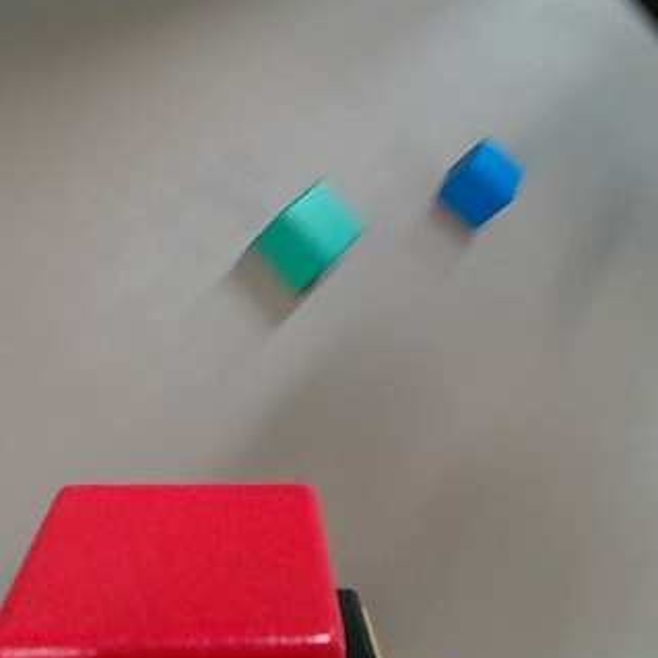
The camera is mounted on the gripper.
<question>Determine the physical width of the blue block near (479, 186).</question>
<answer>0.065 m</answer>
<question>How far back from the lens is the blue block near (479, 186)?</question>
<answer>0.701 m</answer>
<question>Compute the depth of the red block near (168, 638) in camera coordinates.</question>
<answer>0.112 m</answer>
